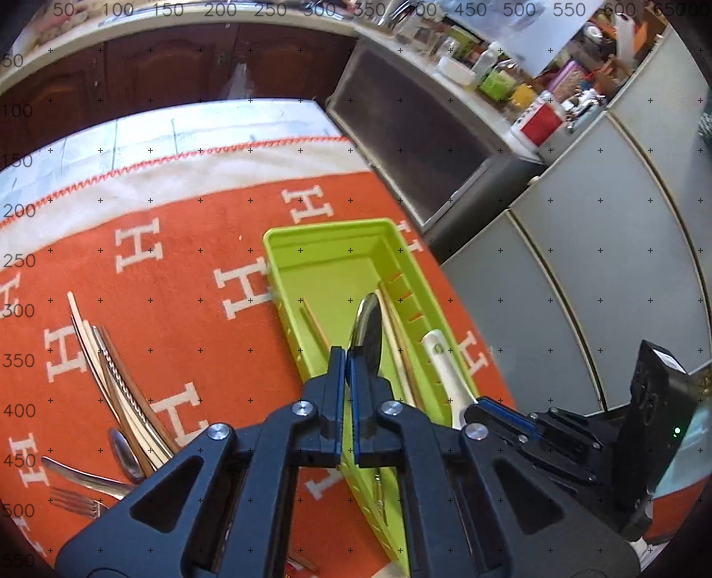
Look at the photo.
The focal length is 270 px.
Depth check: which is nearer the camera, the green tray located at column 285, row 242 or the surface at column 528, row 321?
It's the green tray located at column 285, row 242.
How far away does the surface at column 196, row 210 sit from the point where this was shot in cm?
About 21.9 centimetres from the camera.
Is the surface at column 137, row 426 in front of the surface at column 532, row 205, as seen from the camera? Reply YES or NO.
YES
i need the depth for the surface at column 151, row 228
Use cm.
I'd estimate 19.2 centimetres.
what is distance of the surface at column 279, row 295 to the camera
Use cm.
Its depth is about 17.3 centimetres.
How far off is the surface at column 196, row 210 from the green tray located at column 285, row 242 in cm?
Roughly 10.2 centimetres.
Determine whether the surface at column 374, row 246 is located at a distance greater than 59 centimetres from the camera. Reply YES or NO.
NO
